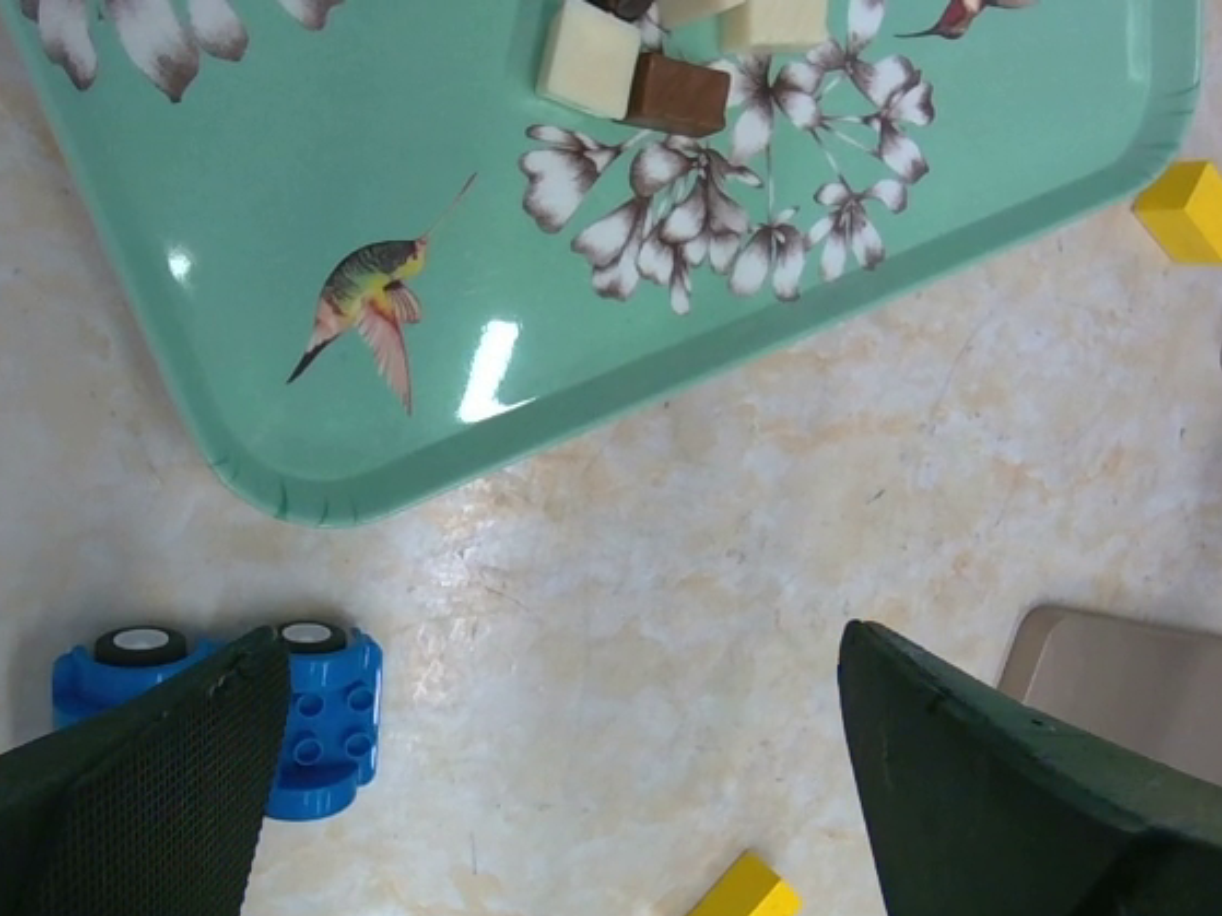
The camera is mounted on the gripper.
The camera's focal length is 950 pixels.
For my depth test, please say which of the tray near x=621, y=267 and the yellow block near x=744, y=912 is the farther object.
the yellow block
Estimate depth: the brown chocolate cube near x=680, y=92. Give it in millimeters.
298 millimeters
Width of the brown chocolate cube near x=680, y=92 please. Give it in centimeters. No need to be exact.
2 centimeters
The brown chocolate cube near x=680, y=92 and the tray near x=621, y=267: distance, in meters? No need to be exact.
0.06 meters
